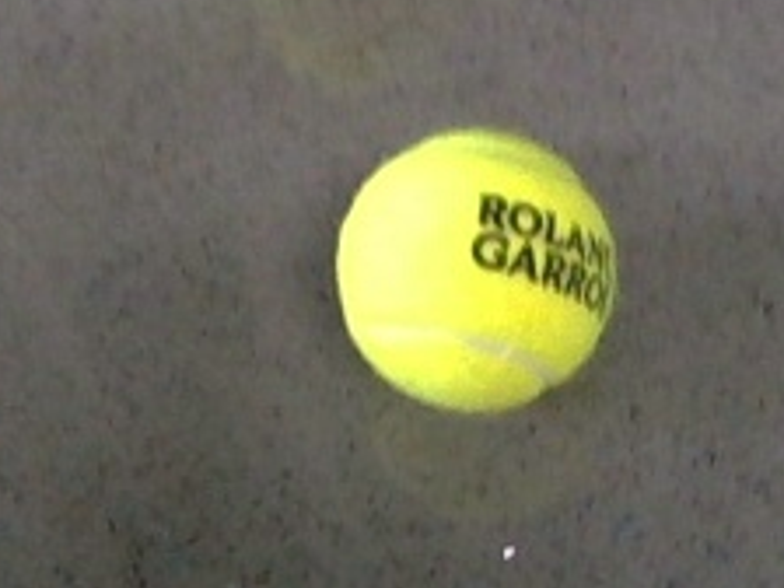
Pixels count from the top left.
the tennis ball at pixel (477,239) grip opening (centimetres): 6.6
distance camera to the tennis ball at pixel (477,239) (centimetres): 32.1
